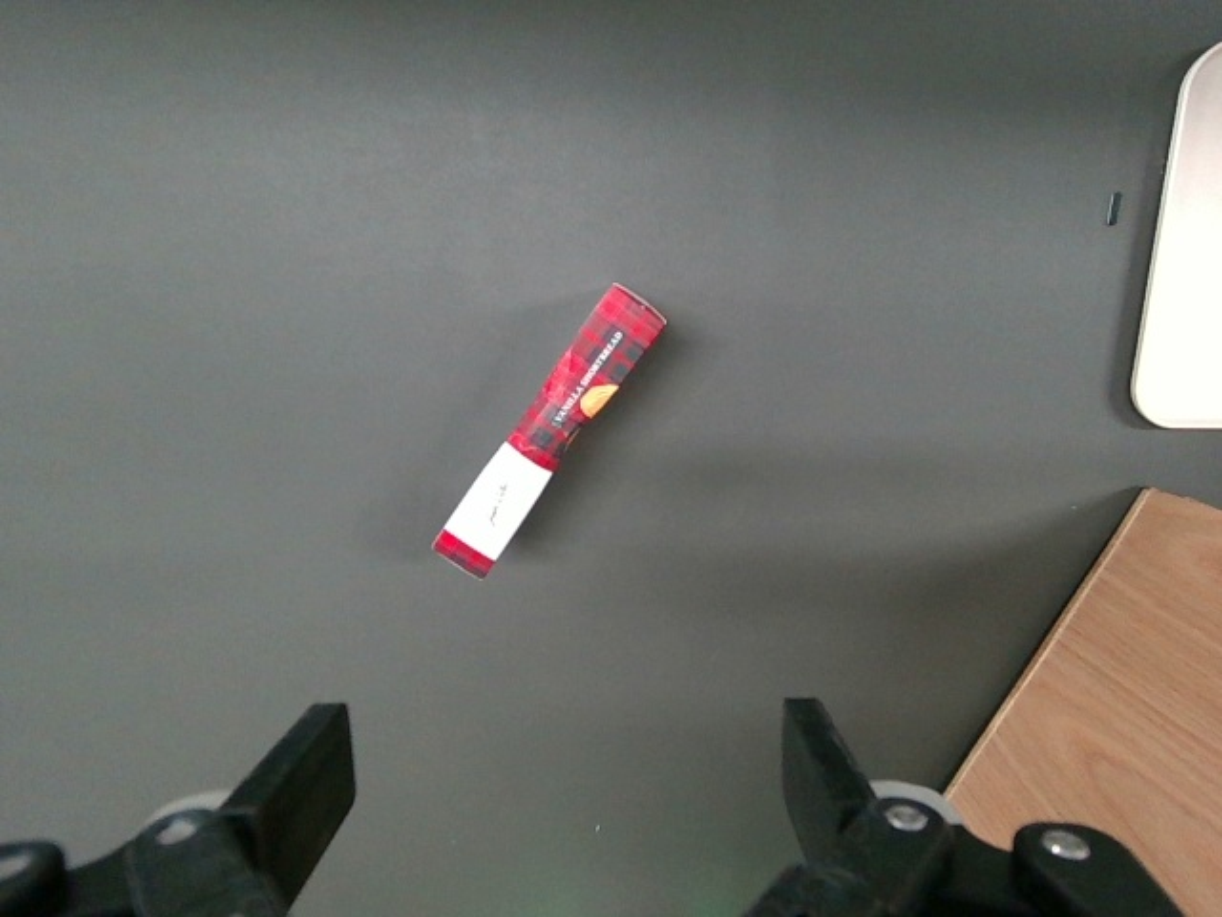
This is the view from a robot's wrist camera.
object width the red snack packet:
35 millimetres
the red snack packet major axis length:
213 millimetres
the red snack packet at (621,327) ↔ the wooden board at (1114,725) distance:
439 millimetres
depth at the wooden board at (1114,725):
514 millimetres
